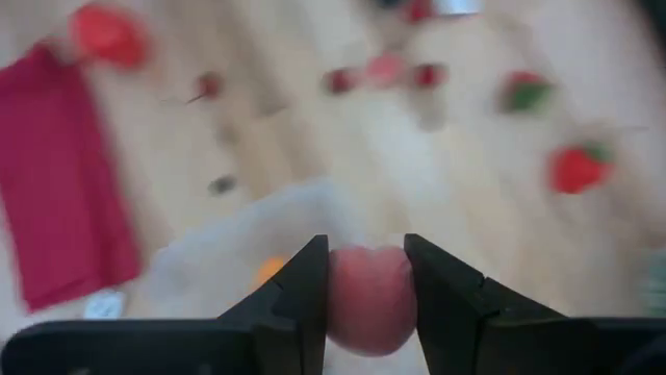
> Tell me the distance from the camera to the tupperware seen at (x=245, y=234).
roughly 328 mm
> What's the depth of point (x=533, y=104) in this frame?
roughly 296 mm
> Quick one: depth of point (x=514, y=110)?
roughly 313 mm
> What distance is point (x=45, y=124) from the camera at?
roughly 333 mm
